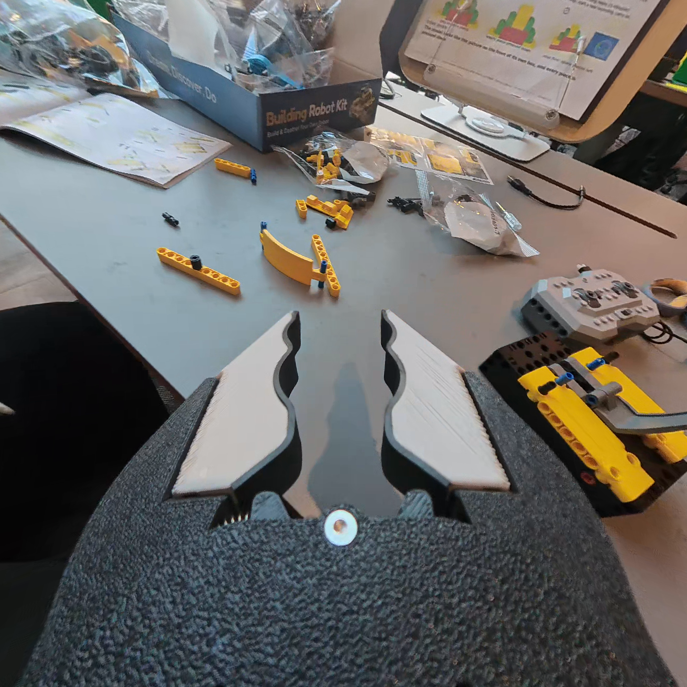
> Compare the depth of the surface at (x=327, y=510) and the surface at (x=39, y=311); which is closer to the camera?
The surface at (x=327, y=510).
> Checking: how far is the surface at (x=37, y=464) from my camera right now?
Around 21.0cm.
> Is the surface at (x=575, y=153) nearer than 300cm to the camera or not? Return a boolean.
True
